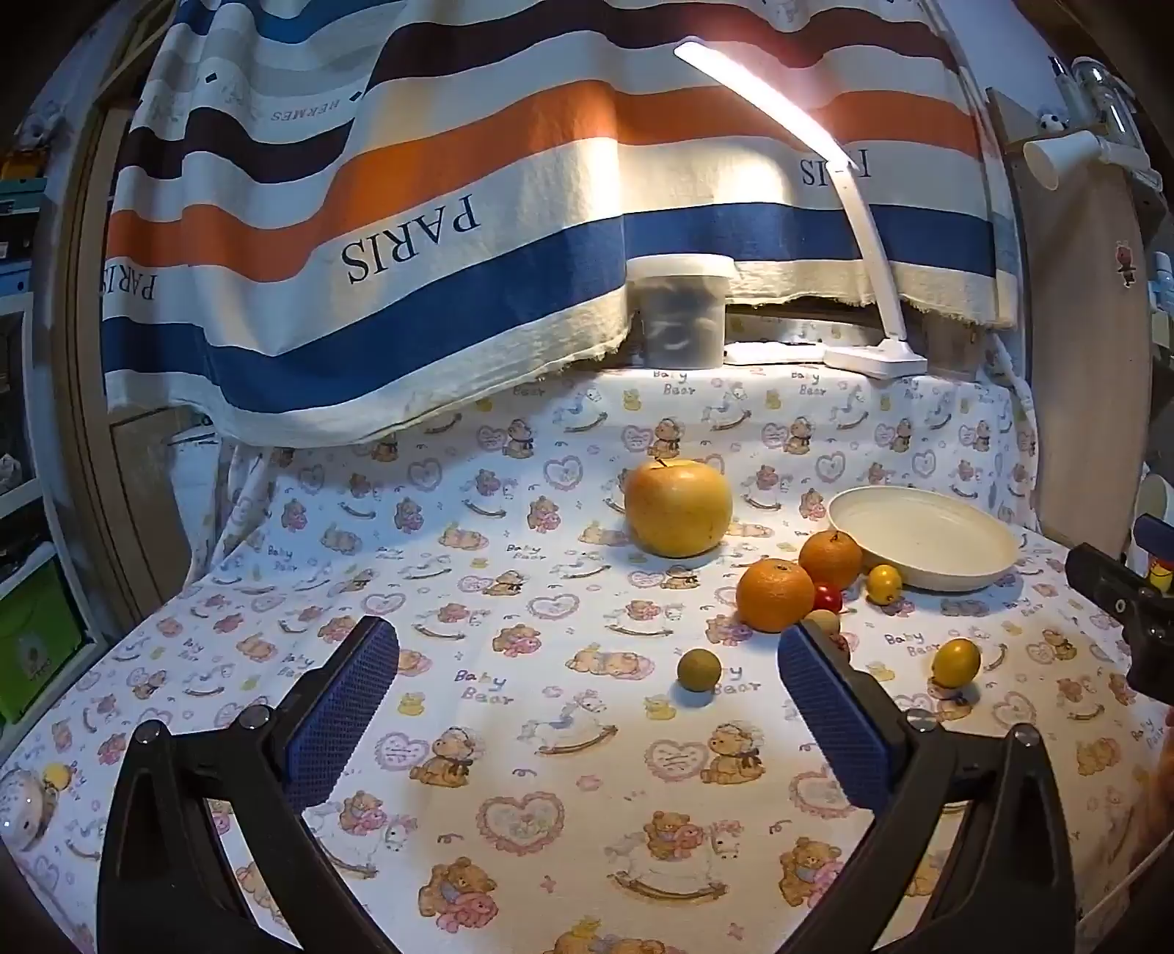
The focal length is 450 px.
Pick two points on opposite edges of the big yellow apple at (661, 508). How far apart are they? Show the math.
Actual size ≈ 8.8 cm
Edges: (624, 510), (732, 506)
Apparent size = √((732 - 624)² + (510 - 506)²) = 108 px
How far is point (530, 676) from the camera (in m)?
0.238
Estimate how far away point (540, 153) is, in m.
0.296
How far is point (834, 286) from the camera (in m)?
0.446
